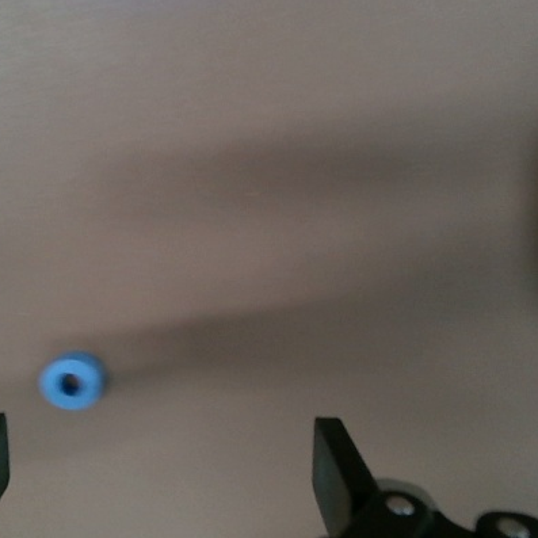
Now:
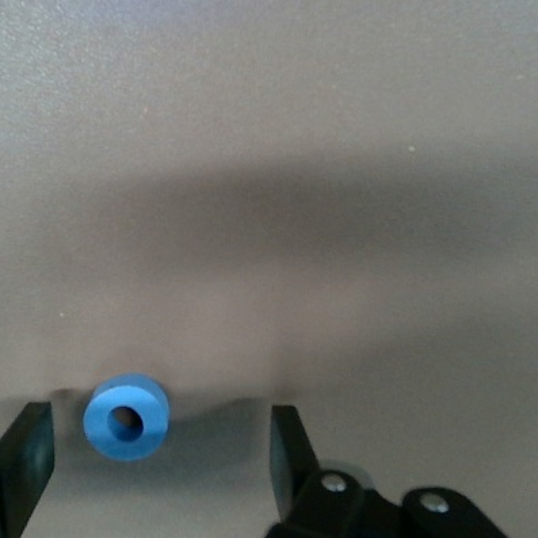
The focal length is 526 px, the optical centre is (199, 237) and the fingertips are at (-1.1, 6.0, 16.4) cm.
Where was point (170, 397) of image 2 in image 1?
[104, 366]
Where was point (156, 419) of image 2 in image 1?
[95, 381]
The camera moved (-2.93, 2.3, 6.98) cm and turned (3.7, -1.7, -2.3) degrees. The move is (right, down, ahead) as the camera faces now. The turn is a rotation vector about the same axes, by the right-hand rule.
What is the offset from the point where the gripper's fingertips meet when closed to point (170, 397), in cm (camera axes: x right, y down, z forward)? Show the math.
Match in image 1: (104, 366)
Lens distortion: small
With the camera's turn undone = (104, 366) rotated by (-3.7, 1.7, 2.3) degrees = (113, 398)
Shift in x = 113 − 170 = -57 px
Pixels from centre = 113 − 199 = -86 px
Depth = (focal length × move right − pixels from centre × move ahead) / shift = (526 × (-2.93) − (-86) × 6.98) / (-57) = (-1541.18 − (-600.28)) / (-57) = -940.9 / (-57) = 16.5 cm
Right of the camera = (x − centre x) × depth / focal length = (170 − 199) × 16.5 / 526 = -0.9 cm
Down from the camera = (y − centre y) × depth / focal length = (397 − 237) × 16.5 / 526 = 5.0 cm
From the fingertips = (right, down, depth) − fingertips = (-0.9, 5.0, 16.5) − (-1.1, 6.0, 16.4) = (0.2, -1.0, 0.1) cm
Between the fingers? yes
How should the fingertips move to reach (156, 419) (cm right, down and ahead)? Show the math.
Match in image 1: (95, 381)
Lens distortion: small
With the camera's turn undone = (95, 381) rotated by (-3.7, 1.7, 2.3) degrees = (103, 413)
Shift in x = 103 − 156 = -53 px
Pixels from centre = 103 − 199 = -96 px
Depth = (focal length × move right − pixels from centre × move ahead) / shift = (526 × (-2.93) − (-96) × 6.98) / (-53) = (-1541.18 − (-670.08)) / (-53) = -871.1 / (-53) = 16.4 cm
Right of the camera = (x − centre x) × depth / focal length = (156 − 199) × 16.4 / 526 = -1.3 cm
Down from the camera = (y − centre y) × depth / focal length = (419 − 237) × 16.4 / 526 = 5.7 cm
From the fingertips = (right, down, depth) − fingertips = (-1.3, 5.7, 16.4) − (-1.1, 6.0, 16.4) = (-0.2, -0.3, 0.0) cm
Between the fingers? yes
